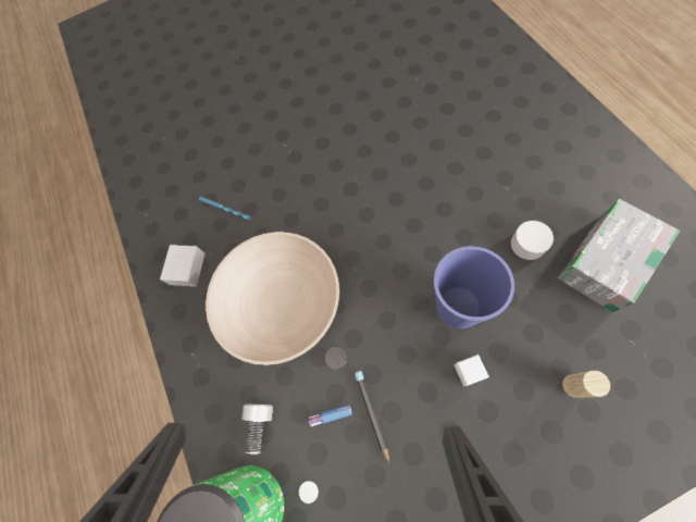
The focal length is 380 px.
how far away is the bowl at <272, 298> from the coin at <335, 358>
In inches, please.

Roughly 4.1 inches

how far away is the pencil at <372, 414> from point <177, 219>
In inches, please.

Roughly 14.1 inches

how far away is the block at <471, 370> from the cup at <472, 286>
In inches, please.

Roughly 3.5 inches

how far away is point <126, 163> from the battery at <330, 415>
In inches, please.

Roughly 18.3 inches

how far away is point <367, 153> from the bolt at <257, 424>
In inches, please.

Roughly 14.1 inches

